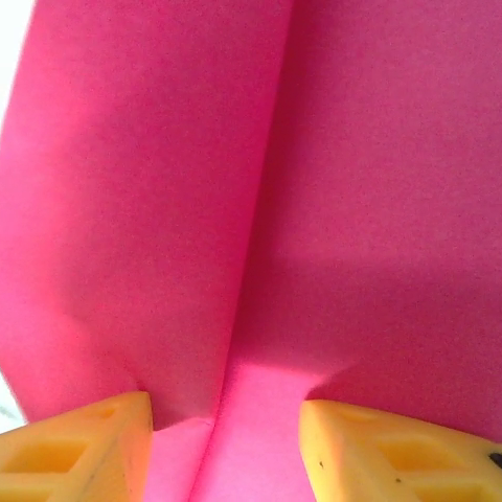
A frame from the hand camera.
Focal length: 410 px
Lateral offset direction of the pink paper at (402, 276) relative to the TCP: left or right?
right
